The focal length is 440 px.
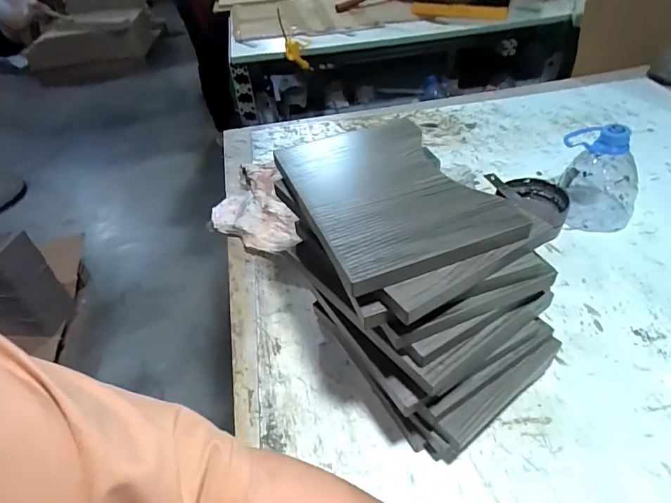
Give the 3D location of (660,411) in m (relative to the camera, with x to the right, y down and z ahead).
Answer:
(0.298, 0.147, 0.405)

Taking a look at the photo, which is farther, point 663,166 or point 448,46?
point 448,46

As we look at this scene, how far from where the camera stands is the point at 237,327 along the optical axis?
514 millimetres

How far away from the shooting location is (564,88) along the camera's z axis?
939 millimetres

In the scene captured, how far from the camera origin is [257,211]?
653 mm

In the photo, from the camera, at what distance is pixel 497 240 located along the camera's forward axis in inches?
12.64

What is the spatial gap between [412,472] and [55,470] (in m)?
0.29

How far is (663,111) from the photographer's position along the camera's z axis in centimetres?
79.5

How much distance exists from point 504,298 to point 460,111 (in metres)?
0.63

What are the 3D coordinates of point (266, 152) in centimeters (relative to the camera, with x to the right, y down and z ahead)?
(-13.0, -18.8, 83.4)

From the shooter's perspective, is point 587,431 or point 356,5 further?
point 356,5

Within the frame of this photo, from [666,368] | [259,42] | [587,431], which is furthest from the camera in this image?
[259,42]

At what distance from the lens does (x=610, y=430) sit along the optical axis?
395 mm

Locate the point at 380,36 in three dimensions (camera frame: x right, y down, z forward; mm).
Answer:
(147, -706, 1449)

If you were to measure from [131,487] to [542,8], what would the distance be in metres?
1.68

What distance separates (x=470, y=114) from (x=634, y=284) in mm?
465

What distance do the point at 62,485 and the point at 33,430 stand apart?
2.3 centimetres

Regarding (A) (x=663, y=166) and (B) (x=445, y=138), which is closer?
(A) (x=663, y=166)

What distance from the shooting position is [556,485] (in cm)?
36.3

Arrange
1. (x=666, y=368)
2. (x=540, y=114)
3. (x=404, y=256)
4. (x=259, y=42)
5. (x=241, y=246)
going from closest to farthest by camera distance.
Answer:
(x=404, y=256) < (x=666, y=368) < (x=241, y=246) < (x=540, y=114) < (x=259, y=42)

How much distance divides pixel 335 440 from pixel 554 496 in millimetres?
184

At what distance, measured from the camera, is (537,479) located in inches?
14.47

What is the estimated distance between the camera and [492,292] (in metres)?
0.34
